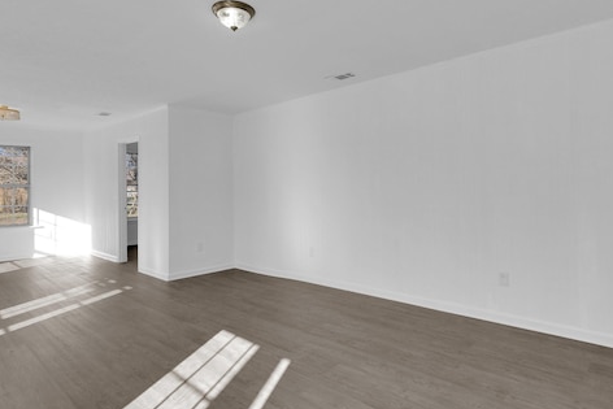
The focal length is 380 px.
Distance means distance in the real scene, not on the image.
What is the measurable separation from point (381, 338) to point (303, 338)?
657 mm

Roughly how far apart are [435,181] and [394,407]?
2.34 metres

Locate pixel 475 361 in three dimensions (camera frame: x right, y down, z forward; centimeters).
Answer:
(122, 113, 286)

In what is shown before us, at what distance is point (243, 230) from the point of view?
235 inches

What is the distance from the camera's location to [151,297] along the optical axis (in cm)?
445

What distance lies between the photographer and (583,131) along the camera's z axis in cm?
315

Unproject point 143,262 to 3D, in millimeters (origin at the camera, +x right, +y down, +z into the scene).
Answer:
(-2510, 891, 5757)

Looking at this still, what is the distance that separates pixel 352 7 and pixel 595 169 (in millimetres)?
2299

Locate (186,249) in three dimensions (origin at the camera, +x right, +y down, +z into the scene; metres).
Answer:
(-1.75, 0.65, 5.46)

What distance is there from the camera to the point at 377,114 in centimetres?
438

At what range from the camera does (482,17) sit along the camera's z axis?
112 inches

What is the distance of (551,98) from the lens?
10.8 ft

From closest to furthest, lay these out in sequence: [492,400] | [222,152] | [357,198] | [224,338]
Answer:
[492,400] < [224,338] < [357,198] < [222,152]

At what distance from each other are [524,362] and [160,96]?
15.2 ft

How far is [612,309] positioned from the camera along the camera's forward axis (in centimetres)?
308

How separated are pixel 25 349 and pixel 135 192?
5.87 m

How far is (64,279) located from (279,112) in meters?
3.91

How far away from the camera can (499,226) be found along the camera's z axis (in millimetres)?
3575

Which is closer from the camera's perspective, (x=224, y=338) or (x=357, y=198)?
(x=224, y=338)

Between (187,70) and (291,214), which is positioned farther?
(291,214)

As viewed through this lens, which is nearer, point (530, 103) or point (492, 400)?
point (492, 400)

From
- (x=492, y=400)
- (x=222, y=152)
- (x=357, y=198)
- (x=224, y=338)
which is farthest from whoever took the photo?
(x=222, y=152)

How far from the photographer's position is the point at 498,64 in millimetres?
3519
